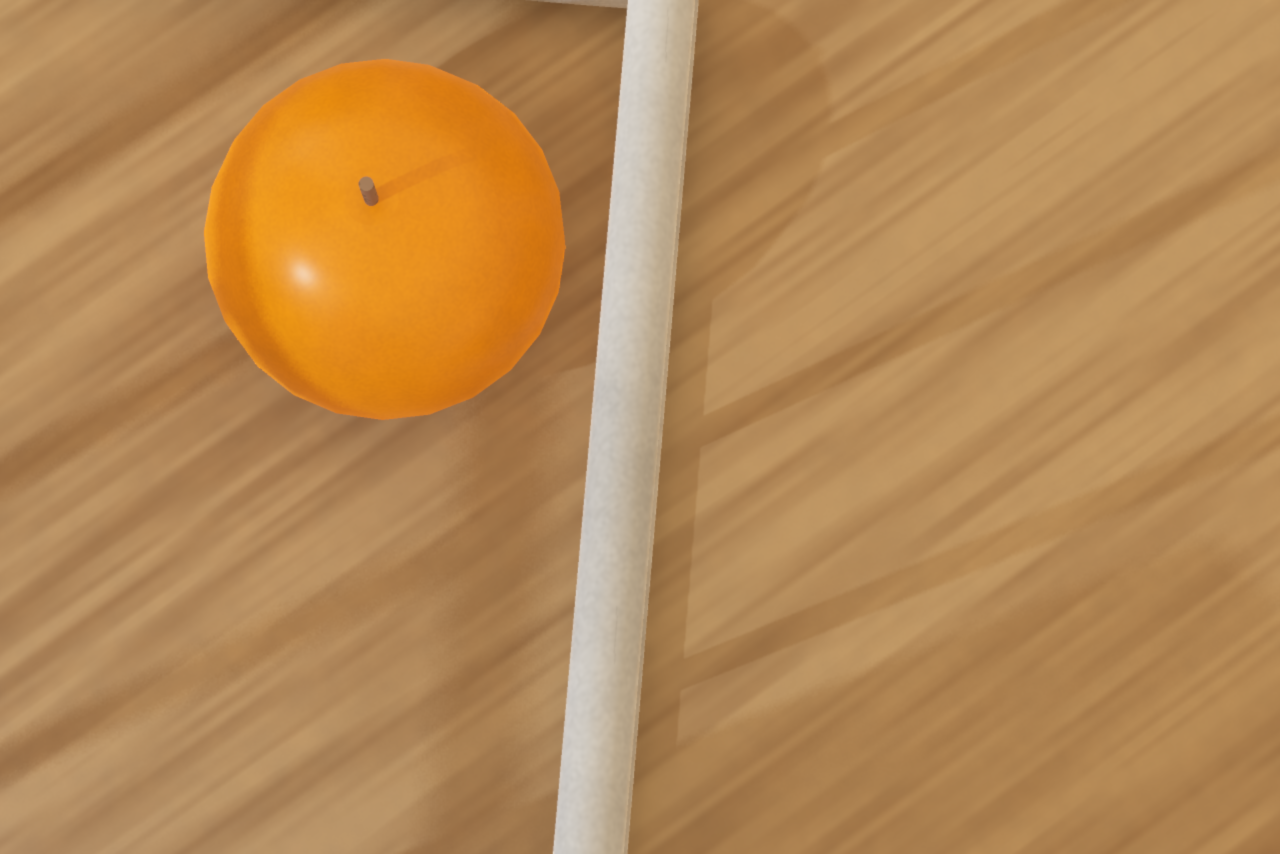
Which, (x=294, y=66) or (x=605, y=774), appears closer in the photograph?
(x=605, y=774)

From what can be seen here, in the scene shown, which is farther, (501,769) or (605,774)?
(501,769)

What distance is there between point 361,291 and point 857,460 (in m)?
0.107

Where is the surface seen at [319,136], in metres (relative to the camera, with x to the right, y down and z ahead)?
(-0.055, -0.050, 0.490)

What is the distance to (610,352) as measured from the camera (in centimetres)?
32.7

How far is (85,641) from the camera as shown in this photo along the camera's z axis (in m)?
0.532

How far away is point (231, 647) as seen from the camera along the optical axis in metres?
0.532

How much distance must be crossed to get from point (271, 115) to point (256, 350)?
0.135 feet

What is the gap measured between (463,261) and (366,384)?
0.093 ft

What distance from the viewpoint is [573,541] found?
536mm

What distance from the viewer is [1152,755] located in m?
0.530

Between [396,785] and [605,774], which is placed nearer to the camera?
[605,774]

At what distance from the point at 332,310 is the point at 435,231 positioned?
22mm

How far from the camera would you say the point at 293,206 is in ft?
1.599

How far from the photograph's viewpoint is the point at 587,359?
0.542 metres

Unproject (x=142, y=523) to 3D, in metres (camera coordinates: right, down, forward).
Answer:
(-0.093, 0.018, 0.536)

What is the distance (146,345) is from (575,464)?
85 millimetres

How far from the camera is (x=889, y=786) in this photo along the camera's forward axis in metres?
0.528

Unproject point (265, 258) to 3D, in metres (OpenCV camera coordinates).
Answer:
(-0.064, -0.029, 0.490)

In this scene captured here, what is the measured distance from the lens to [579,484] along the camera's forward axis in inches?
21.17

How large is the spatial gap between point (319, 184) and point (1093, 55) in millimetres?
160
